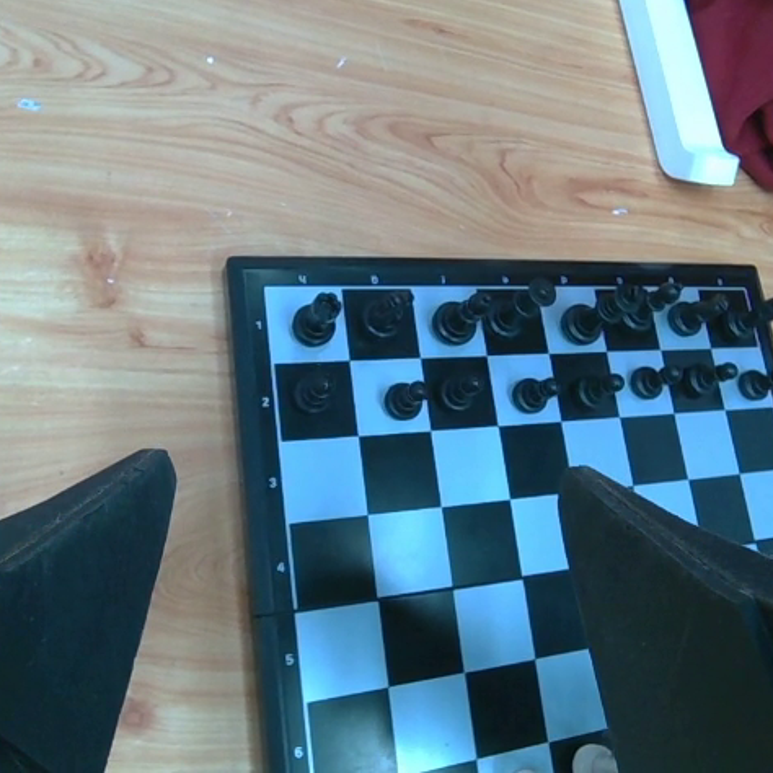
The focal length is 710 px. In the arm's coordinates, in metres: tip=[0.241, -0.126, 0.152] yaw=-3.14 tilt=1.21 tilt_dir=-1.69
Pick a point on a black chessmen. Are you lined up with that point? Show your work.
Black chessmen: at (312, 323)
Where the gripper would land if lowered vertically: (264, 535)
Offset right in the picture ≈ 0.011 m
Offset up in the picture ≈ 0.080 m
Picture right, in the arm's axes = (cos(yaw), sin(yaw)) = (cos(-3.14), sin(-3.14)) = (-1.000, -0.002)
Picture up, in the arm's axes = (-sin(yaw), cos(yaw)) = (0.002, -1.000)
Move = offset right · picture right + offset up · picture up = 0.011 · (-1.000, -0.002) + 0.080 · (0.002, -1.000) = (-0.011, -0.080) m
Goal = tip + move = (0.241, -0.126) + (-0.011, -0.080) = (0.230, -0.206) m
Distance to move = √((-0.011)² + (-0.080)²) = 0.081 m
Lined up (within 0.02 m)? 0.081 ≥ 0.02, so no
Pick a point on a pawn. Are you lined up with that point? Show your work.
Pawn: at (534, 390)
Where the gripper would land if lowered vertically: (264, 535)
Offset right in the picture ≈ 0.109 m
Offset up in the picture ≈ 0.065 m
Picture right, in the arm's axes = (cos(yaw), sin(yaw)) = (cos(-3.14), sin(-3.14)) = (-1.000, -0.002)
Picture up, in the arm's axes = (-sin(yaw), cos(yaw)) = (0.002, -1.000)
Move = offset right · picture right + offset up · picture up = 0.109 · (-1.000, -0.002) + 0.065 · (0.002, -1.000) = (-0.109, -0.065) m
Goal = tip + move = (0.241, -0.126) + (-0.109, -0.065) = (0.132, -0.191) m
Distance to move = √((-0.109)² + (-0.065)²) = 0.127 m
Lined up (within 0.02 m)? 0.127 ≥ 0.02, so no
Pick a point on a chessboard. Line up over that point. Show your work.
Chessboard: at (442, 377)
Where the gripper would land if lowered vertically: (264, 535)
Offset right in the picture ≈ 0.071 m
Offset up in the picture ≈ 0.070 m
Picture right, in the arm's axes = (cos(yaw), sin(yaw)) = (cos(-3.14), sin(-3.14)) = (-1.000, -0.002)
Picture up, in the arm's axes = (-sin(yaw), cos(yaw)) = (0.002, -1.000)
Move = offset right · picture right + offset up · picture up = 0.071 · (-1.000, -0.002) + 0.070 · (0.002, -1.000) = (-0.071, -0.070) m
Goal = tip + move = (0.241, -0.126) + (-0.071, -0.070) = (0.170, -0.196) m
Distance to move = √((-0.071)² + (-0.070)²) = 0.100 m
Lined up already (within 0.02 m)? 0.100 ≥ 0.02, so no
